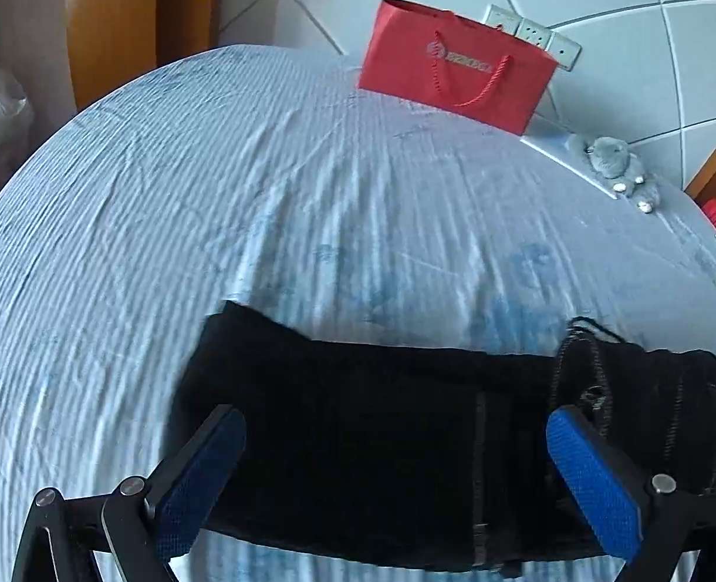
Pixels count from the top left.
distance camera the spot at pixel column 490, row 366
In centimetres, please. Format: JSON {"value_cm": 21}
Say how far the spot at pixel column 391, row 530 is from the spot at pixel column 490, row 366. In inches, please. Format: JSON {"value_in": 5}
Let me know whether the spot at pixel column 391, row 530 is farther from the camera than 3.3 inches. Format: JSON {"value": true}
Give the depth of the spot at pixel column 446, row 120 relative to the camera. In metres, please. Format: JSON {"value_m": 0.48}
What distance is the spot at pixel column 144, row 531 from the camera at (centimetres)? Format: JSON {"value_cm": 5}
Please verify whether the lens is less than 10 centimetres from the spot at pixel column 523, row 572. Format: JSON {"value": false}
